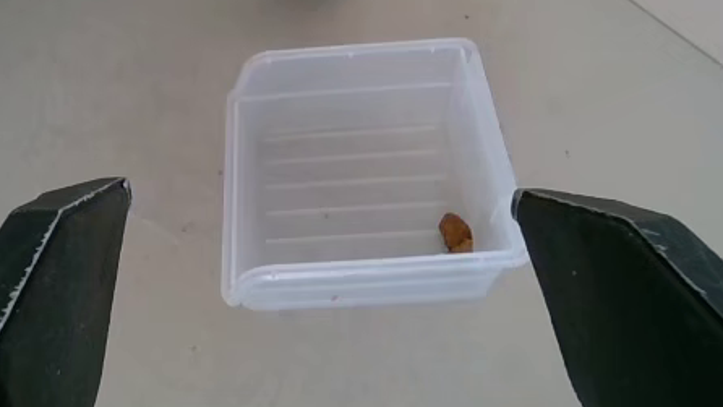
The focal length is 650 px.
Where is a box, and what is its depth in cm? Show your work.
Pixel: (295, 239)
Endpoints: (223, 184), (511, 165)
Span in the image = √((511 - 223)² + (184 - 165)²) = 289 px
Actual span ≈ 11.3 cm
Distance from the camera = focal length · actual span / span in the image = 650 · 11.3 / 289 = 25.4 cm
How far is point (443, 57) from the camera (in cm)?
27.5
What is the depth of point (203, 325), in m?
0.245
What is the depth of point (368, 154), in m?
0.284
